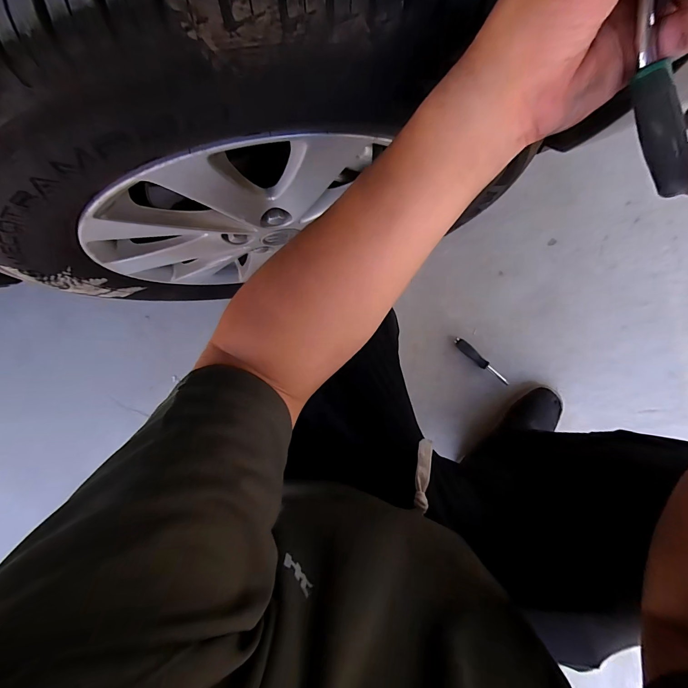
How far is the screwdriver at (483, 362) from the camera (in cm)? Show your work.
Edges: (455, 338), (507, 385)
True span across the view ≈ 16.2 cm
Span in the image = √((507 − 455)² + (385 − 338)²) = 70 px
Focal length ≈ 350 px
Depth = focal length × true span / span in the image = 350 × 16.2 / 70 = 81.0 cm
